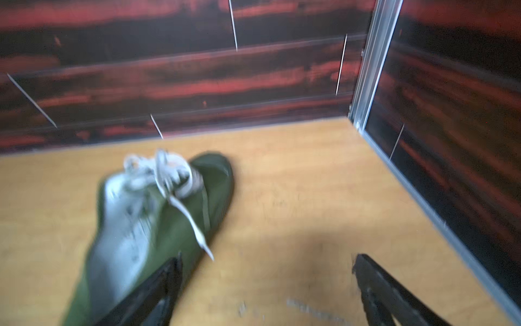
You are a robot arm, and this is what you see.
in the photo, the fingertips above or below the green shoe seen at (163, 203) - below
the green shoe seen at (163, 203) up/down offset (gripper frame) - down: 3cm
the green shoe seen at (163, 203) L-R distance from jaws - left: 10cm
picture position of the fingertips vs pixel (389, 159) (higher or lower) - lower
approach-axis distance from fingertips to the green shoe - 8cm
